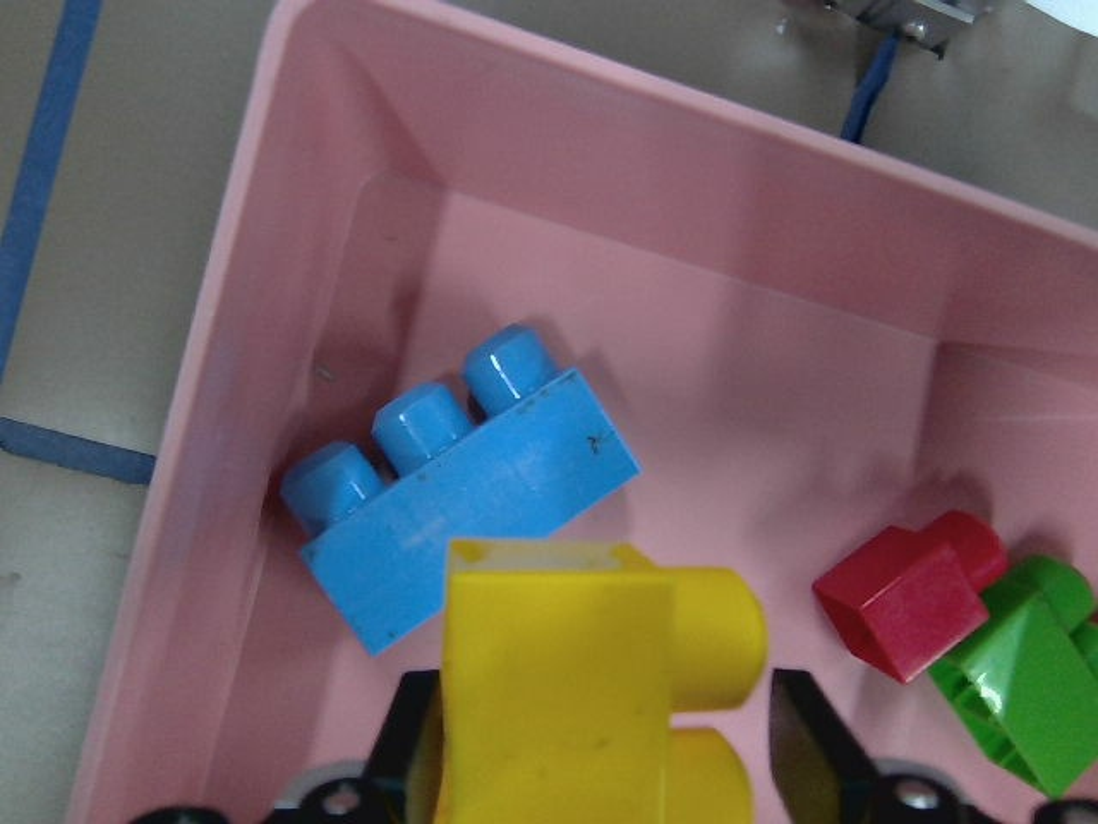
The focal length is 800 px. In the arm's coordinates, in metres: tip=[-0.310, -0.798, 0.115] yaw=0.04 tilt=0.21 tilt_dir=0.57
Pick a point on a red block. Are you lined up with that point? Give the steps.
Red block: at (901, 601)
Where the gripper would land: (615, 700)
Offset right in the picture ≈ 0.120 m
Offset up in the picture ≈ -0.008 m, after correcting for the viewing angle (in raw pixels, the point is above the landing spot)
Picture right, in the arm's axes = (cos(yaw), sin(yaw)) = (cos(0.04), sin(0.04)) = (0.999, 0.040)
Picture up, in the arm's axes = (-sin(yaw), cos(yaw)) = (-0.040, 0.999)
Move = offset right × picture right + offset up × picture up = 0.120 × (0.999, 0.040) + (-0.008) × (-0.040, 0.999) = (0.120, -0.003) m
Goal = tip + move = (-0.310, -0.798) + (0.120, -0.003) = (-0.190, -0.801) m
Distance to move = √(0.120² + (-0.003)²) = 0.120 m
Lined up (within 0.02 m)? 0.120 ≥ 0.02, so no
